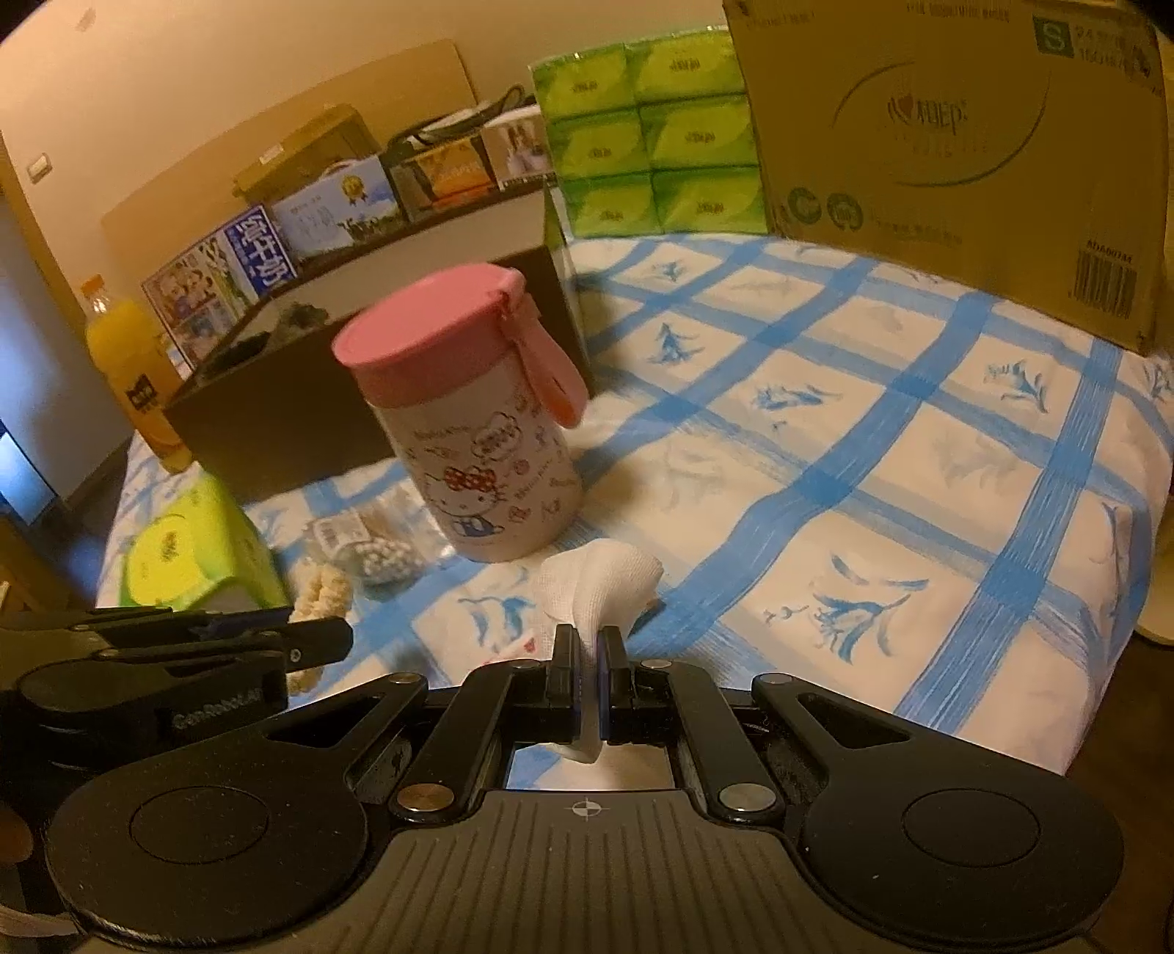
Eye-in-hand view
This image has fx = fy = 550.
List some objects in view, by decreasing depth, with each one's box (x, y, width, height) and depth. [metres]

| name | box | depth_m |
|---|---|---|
| small cardboard box | [234, 104, 145, 101] | 1.208 |
| small cardboard box | [271, 156, 133, 105] | 0.810 |
| small cardboard box | [142, 206, 154, 160] | 0.781 |
| small cardboard box | [481, 104, 73, 84] | 0.627 |
| green yellow box | [562, 173, 99, 65] | 0.591 |
| green yellow box | [547, 109, 102, 71] | 0.539 |
| green tissue pack | [652, 167, 116, 67] | 0.519 |
| green yellow box | [531, 44, 104, 79] | 0.507 |
| green tissue pack | [639, 96, 119, 74] | 0.468 |
| green tissue pack | [627, 27, 118, 76] | 0.417 |
| brown open box | [165, 184, 428, 319] | 0.364 |
| clear plastic bag | [305, 486, 144, 101] | 0.301 |
| green yellow box | [120, 473, 168, 139] | 0.248 |
| pink hello kitty cup | [332, 264, 255, 297] | 0.223 |

